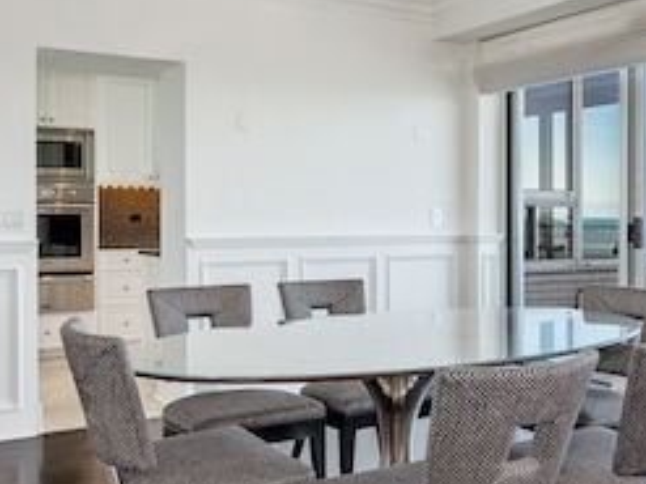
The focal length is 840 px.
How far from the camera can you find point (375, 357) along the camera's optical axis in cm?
234

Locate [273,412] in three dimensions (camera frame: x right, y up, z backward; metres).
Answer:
(-0.17, -0.59, -2.94)

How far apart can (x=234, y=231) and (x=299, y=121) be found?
2.68 feet

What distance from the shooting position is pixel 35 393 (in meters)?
4.32

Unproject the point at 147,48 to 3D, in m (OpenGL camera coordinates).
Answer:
(-0.98, 1.08, -4.63)

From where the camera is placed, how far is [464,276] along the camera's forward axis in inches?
229

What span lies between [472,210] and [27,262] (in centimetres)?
298

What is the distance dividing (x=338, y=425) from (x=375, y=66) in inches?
119

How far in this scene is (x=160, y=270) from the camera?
5224mm

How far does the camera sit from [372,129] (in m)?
5.47

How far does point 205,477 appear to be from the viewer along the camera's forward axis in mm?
2196

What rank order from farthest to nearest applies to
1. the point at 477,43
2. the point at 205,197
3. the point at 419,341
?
the point at 477,43 > the point at 205,197 > the point at 419,341

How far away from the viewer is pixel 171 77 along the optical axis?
16.1 feet

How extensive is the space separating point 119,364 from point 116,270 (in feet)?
16.1

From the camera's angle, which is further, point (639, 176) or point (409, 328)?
point (639, 176)

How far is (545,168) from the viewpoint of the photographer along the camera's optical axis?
575 centimetres

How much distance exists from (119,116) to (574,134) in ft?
11.7

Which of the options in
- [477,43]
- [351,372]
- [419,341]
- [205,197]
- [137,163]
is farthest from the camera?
[137,163]

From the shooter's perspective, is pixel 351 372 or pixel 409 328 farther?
pixel 409 328

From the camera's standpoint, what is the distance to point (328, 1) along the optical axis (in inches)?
206

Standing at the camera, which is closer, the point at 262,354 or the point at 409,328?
the point at 262,354

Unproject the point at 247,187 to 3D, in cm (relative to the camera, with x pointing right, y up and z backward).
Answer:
(-46, 33, -501)

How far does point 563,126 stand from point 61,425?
3649mm
